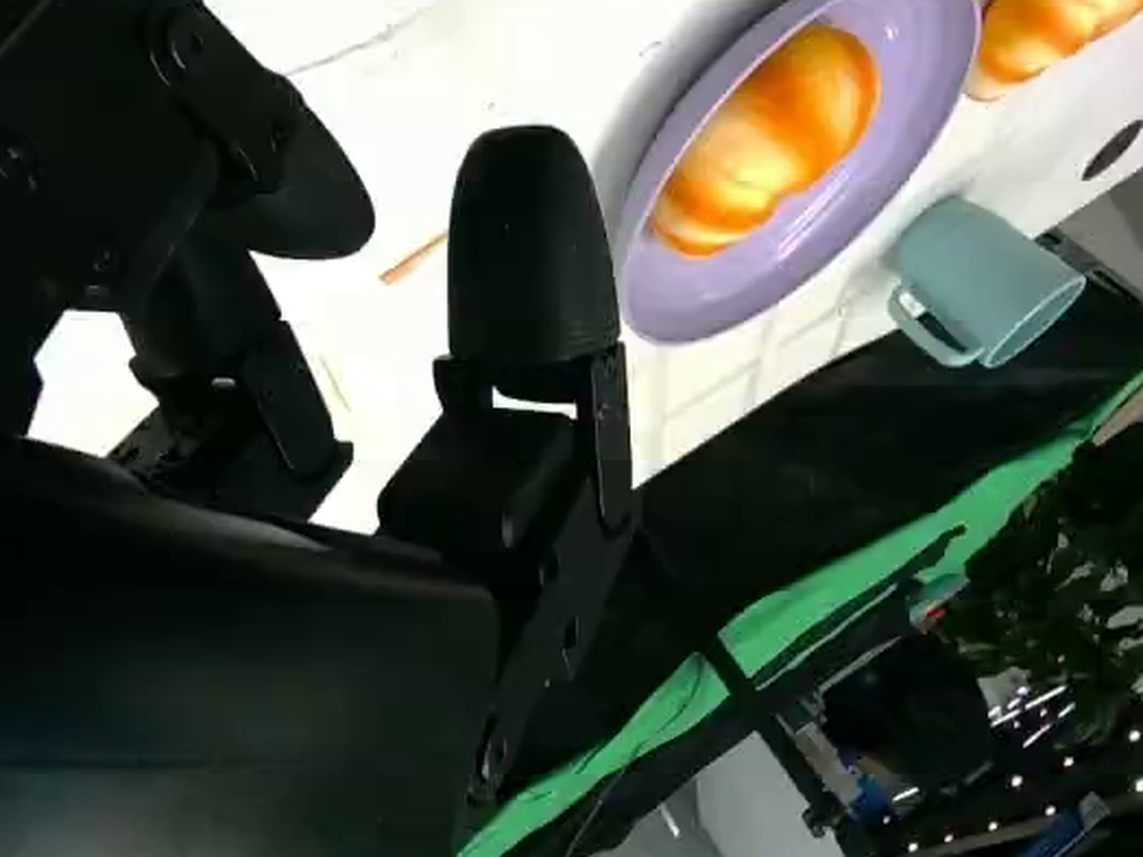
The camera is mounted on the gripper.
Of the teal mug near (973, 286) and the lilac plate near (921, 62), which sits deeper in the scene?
teal mug

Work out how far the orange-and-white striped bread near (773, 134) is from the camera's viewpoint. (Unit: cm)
31.2

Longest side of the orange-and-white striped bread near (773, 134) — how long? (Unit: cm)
10.3

